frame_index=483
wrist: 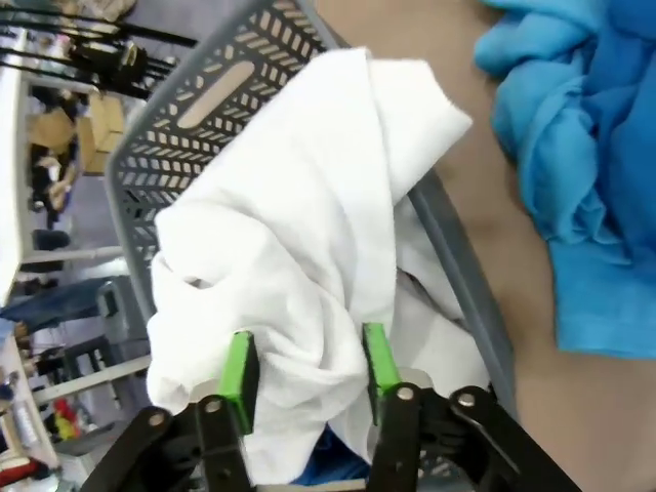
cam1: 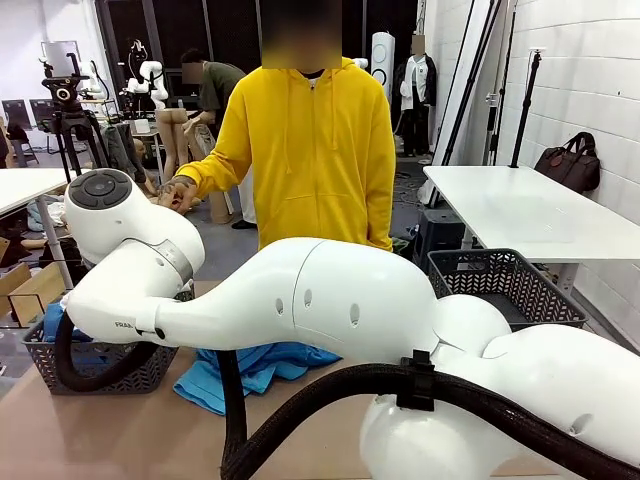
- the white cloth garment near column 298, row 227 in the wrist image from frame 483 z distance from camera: 15.3 cm
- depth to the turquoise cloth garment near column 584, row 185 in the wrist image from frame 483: 16.5 cm
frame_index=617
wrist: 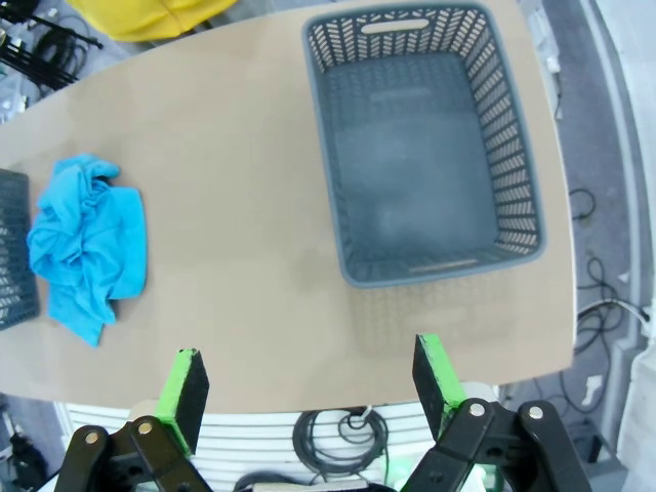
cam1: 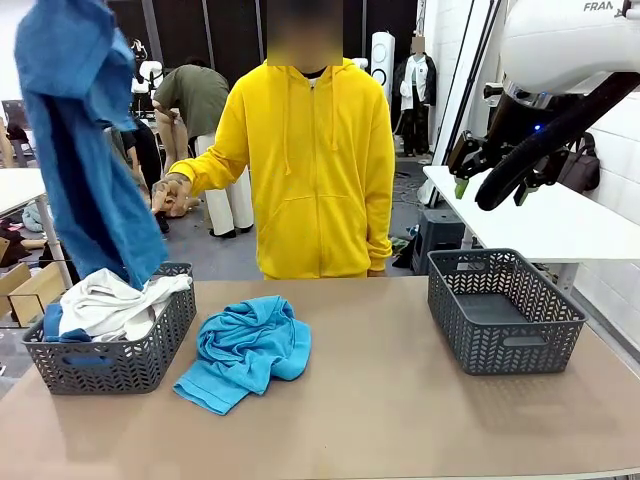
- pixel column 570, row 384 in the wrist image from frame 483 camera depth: 22.9 cm
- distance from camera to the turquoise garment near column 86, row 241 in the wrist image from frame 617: 49.1 cm
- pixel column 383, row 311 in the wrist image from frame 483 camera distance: 15.8 cm
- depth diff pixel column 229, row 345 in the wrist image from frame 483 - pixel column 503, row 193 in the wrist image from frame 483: -10.6 cm
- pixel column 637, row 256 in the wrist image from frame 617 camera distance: 123.6 cm
